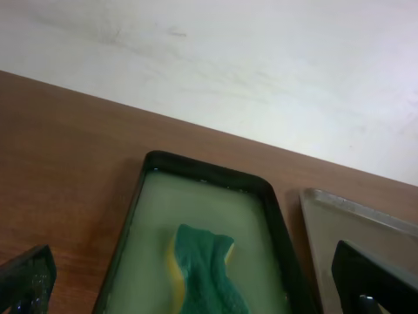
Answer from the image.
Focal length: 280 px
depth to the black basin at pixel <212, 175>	427 millimetres
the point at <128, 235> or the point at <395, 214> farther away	The point at <395, 214>
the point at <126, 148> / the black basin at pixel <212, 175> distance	149 millimetres
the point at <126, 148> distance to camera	456 millimetres
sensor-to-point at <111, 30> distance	547 millimetres
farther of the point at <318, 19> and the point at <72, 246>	The point at <318, 19>
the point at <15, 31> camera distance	541 millimetres
